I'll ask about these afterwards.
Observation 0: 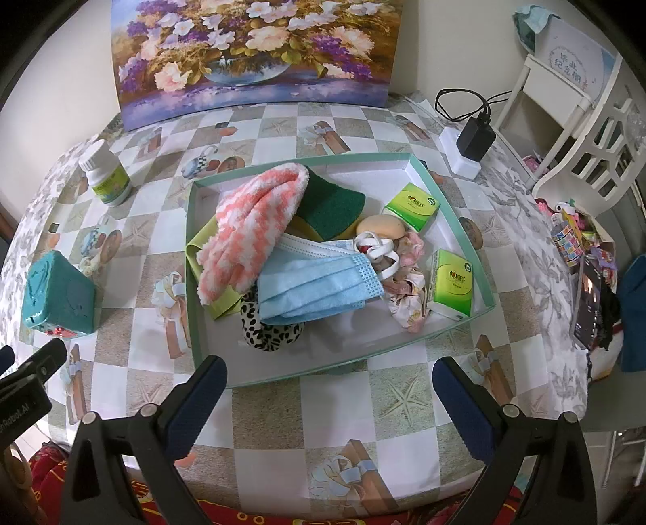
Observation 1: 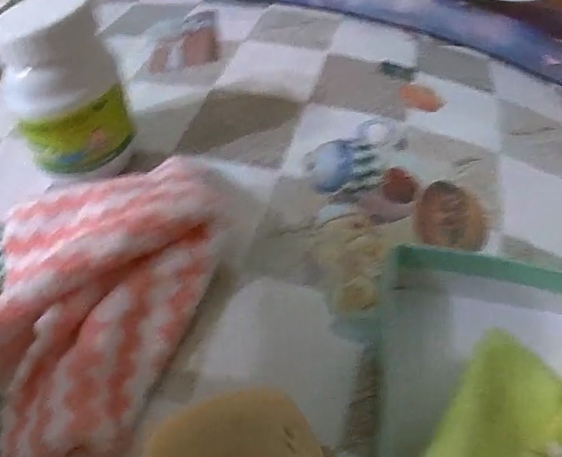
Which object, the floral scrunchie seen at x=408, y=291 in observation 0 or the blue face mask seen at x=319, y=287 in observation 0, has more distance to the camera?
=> floral scrunchie
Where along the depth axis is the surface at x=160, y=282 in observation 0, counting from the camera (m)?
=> 0.223
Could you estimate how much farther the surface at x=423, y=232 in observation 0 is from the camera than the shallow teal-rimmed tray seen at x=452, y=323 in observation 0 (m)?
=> 0.042
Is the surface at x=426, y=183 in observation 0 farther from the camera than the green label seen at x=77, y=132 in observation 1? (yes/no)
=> Yes
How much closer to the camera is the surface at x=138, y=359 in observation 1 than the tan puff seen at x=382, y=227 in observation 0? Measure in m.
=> 0.054
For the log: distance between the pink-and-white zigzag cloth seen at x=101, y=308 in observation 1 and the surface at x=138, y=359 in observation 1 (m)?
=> 0.025
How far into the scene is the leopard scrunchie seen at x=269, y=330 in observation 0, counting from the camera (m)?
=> 0.177
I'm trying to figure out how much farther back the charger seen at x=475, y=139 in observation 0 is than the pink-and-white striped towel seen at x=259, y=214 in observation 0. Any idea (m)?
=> 0.096
